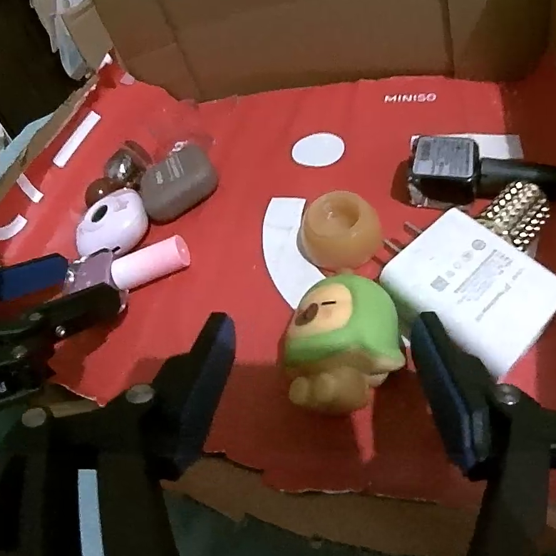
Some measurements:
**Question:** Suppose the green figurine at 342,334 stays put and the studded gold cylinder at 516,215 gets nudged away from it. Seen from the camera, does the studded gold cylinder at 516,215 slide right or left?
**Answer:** right

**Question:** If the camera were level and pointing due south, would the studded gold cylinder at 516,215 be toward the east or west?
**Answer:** west

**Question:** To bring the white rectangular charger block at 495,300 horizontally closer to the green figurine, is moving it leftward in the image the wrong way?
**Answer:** no

